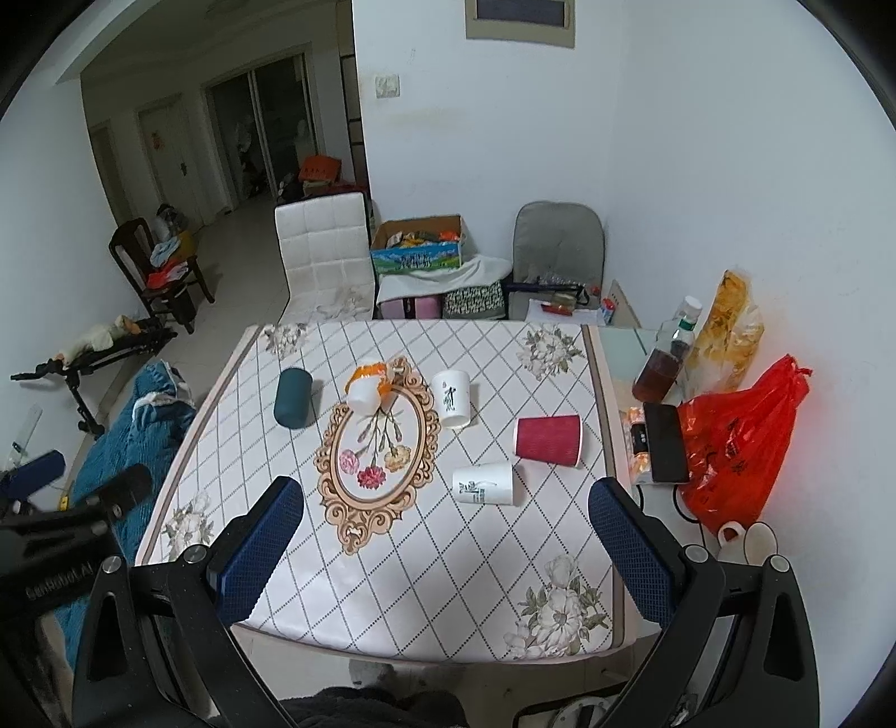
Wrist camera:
Compared with the red plastic bag seen at (738, 442), the white printed cup seen at (484, 484) sits to the left in the photo.
Carrying the red cup seen at (549, 440) to the red plastic bag seen at (738, 442) means a horizontal move to the right in the frame.
